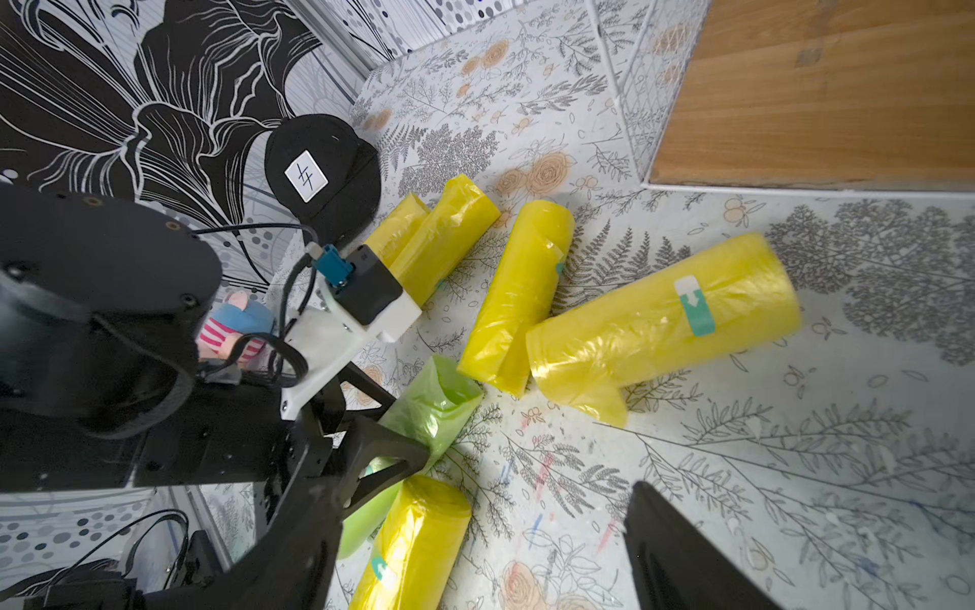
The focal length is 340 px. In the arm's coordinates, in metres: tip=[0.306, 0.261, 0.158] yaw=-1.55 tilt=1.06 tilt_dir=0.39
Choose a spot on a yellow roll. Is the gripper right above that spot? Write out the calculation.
Yellow roll: pixel (719, 303)
Spot straight below the gripper: (617, 500)
Error right in the picture ≈ 0.074 m
Error up in the picture ≈ 0.078 m
Picture right, in the arm's axes = (cos(yaw), sin(yaw)) = (cos(-1.55), sin(-1.55)) = (0.021, -1.000)
Picture up, in the arm's axes = (-sin(yaw), cos(yaw)) = (1.000, 0.021)
Move = error right × picture right + error up × picture up = 0.074 × (0.021, -1.000) + 0.078 × (1.000, 0.021) = (0.080, -0.072) m
Goal = tip + move = (0.306, 0.261) + (0.080, -0.072) = (0.386, 0.189) m
Distance to move = √(0.080² + (-0.072)²) = 0.108 m
Lined up (within 0.02 m)? 0.108 ≥ 0.02, so no
